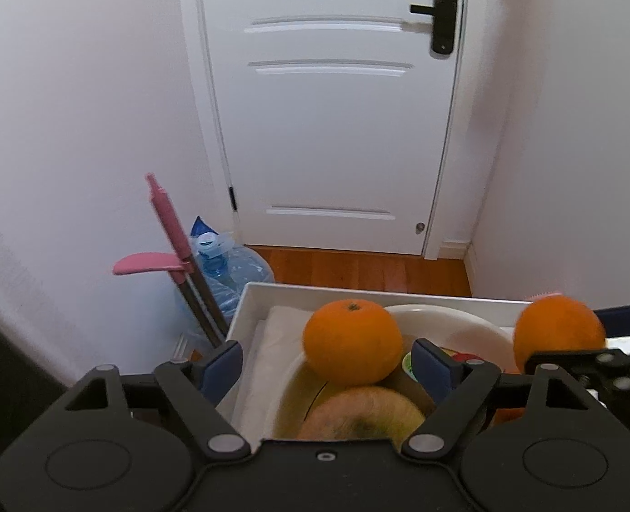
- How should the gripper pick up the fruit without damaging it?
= Close the jaws slowly and squeeze only lightly so the fruit doesn't bruise.
- Is the white door located at x=339, y=113 further away from the camera than the orange located at x=352, y=342?
= Yes.
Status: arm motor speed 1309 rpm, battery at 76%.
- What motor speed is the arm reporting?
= The arm reports a motor speed of 1309 rpm.
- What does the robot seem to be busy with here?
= Handling fruit at a bowl
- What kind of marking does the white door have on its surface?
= Raised horizontal panel lines
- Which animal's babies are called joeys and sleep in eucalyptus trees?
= The koala
- Which is closest to the camera between the spot at x=166, y=80 and the white bowl located at x=457, y=325?
= white bowl located at x=457, y=325
